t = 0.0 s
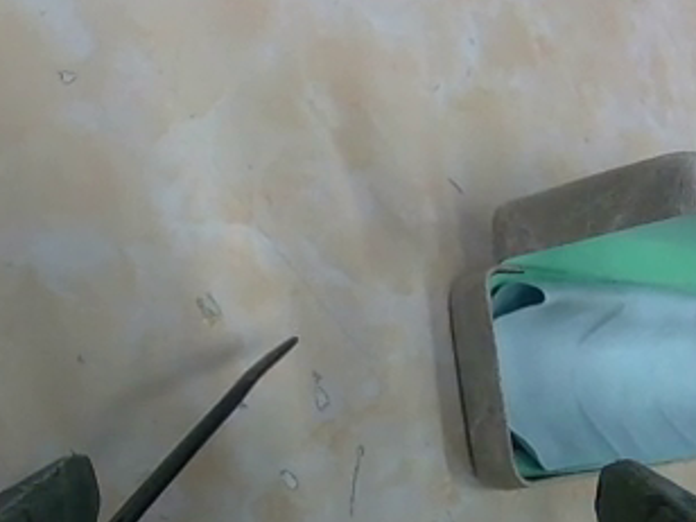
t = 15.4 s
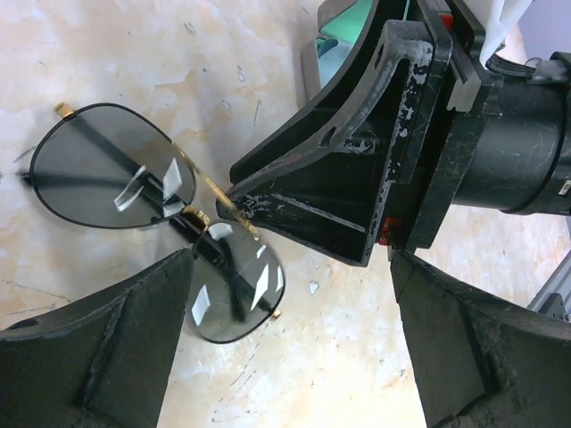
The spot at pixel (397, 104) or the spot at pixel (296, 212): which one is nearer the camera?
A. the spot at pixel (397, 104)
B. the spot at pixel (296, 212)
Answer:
A
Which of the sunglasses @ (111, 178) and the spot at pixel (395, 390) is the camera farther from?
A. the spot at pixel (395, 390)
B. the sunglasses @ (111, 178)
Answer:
A
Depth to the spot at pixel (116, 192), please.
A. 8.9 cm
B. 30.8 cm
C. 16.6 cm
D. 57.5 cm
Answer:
C
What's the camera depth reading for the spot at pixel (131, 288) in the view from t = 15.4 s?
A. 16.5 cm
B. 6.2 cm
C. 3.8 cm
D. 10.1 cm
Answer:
D
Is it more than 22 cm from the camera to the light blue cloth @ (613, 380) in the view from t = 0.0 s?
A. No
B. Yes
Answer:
B
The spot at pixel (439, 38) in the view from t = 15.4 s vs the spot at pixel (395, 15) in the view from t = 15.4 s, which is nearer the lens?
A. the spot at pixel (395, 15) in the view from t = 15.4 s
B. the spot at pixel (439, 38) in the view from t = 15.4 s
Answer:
B
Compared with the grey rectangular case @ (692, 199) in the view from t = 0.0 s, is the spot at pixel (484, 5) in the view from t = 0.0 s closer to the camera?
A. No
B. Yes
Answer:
A
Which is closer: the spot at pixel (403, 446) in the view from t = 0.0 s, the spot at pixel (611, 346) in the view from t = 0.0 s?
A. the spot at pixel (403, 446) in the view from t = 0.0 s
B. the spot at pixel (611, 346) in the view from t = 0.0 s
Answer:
A
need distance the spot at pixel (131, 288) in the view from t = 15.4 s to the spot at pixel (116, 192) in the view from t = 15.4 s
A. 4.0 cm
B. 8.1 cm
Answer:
B
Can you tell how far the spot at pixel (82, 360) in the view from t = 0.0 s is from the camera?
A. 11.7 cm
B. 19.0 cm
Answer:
B
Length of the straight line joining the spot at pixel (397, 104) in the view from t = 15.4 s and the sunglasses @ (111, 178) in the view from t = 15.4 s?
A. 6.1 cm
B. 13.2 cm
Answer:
B
